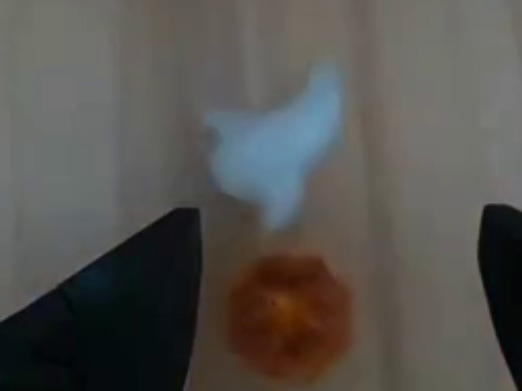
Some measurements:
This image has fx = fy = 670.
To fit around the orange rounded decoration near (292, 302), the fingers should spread 0.02 metres.
